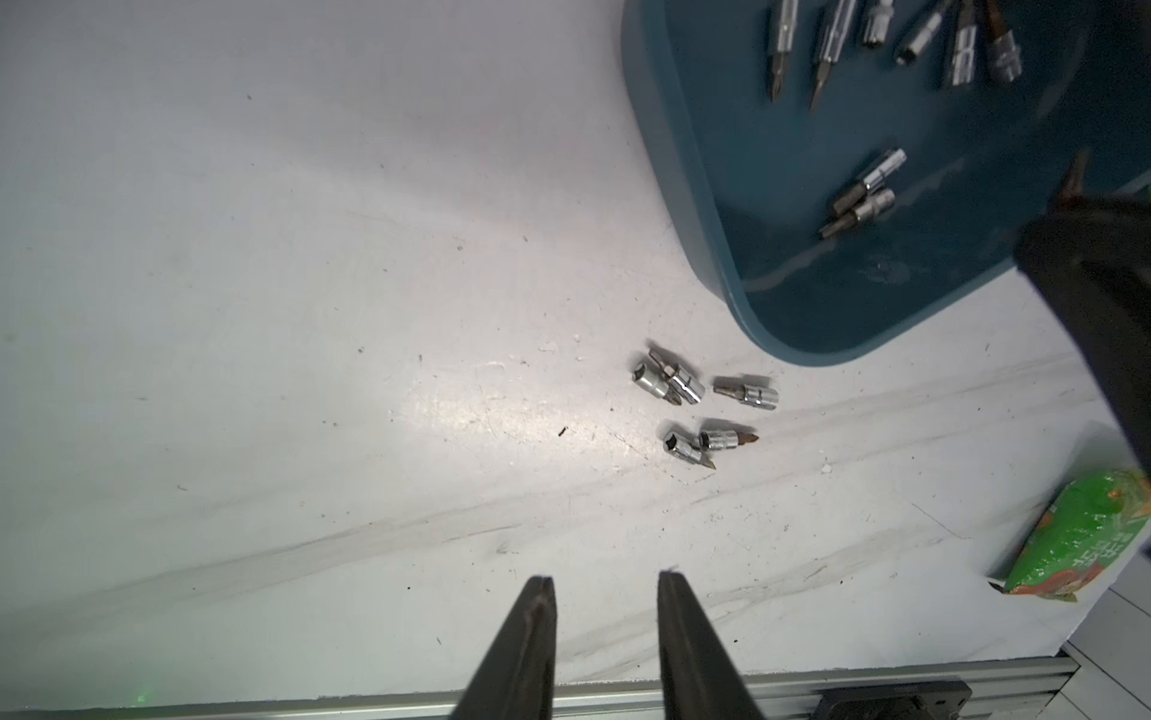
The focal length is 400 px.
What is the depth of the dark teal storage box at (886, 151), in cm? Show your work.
True span ≈ 12.7 cm
Edges: (886, 47), (886, 340)
Span in the image = 340 - 47 = 293 px
Distance = focal length * true span / span in the image = 400 * 12.7 / 293 = 17.3 cm
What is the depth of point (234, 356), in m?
0.167
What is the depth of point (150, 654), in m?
0.207
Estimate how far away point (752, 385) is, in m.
0.236
